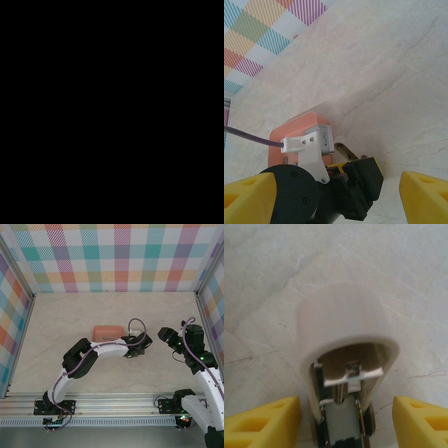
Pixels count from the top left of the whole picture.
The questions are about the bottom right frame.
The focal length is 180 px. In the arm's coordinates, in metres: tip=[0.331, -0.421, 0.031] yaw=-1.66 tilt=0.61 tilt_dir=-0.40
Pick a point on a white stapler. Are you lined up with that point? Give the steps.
White stapler: pixel (343, 327)
Going straight down, the gripper lands at: (347, 405)
Error right in the image ≈ -0.014 m
Error up in the image ≈ 0.030 m
Image right, in the arm's axes = (cos(yaw), sin(yaw)) = (cos(-1.66), sin(-1.66)) = (-0.089, -0.996)
Image up, in the arm's axes = (-sin(yaw), cos(yaw)) = (0.996, -0.089)
Move = error right × image right + error up × image up = -0.014 × (-0.089, -0.996) + 0.030 × (0.996, -0.089) = (0.031, 0.011) m
Target = tip + move = (0.331, -0.421) + (0.031, 0.011) = (0.362, -0.410) m
Length of the move = √(0.031² + 0.011²) = 0.033 m
Lined up (within 0.02 m)? 0.033 ≥ 0.02, so no
